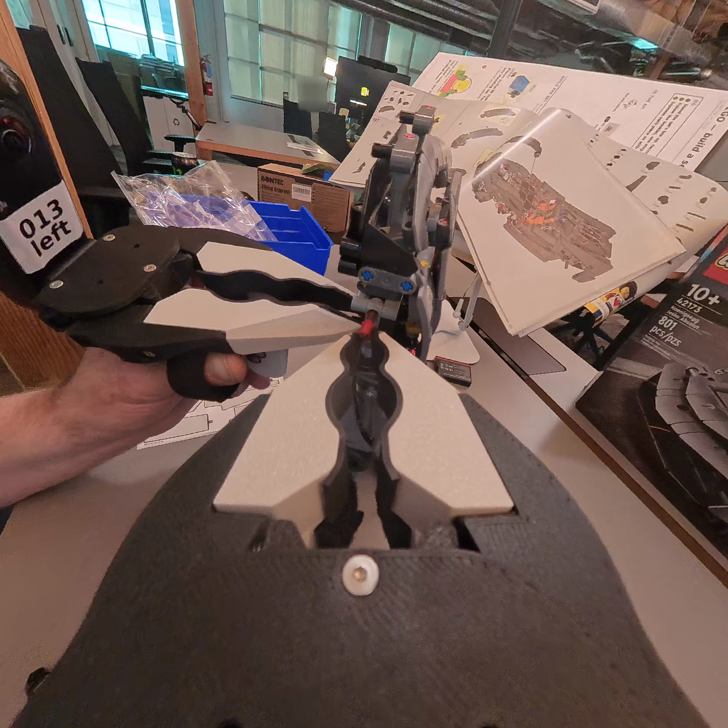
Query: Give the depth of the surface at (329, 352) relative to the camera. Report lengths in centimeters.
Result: 11
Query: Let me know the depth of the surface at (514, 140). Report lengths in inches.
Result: 15
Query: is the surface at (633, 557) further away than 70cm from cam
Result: nope
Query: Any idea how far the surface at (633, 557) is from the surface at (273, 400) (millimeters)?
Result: 392
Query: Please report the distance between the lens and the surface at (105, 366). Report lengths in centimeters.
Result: 18
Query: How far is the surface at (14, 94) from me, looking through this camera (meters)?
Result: 0.11
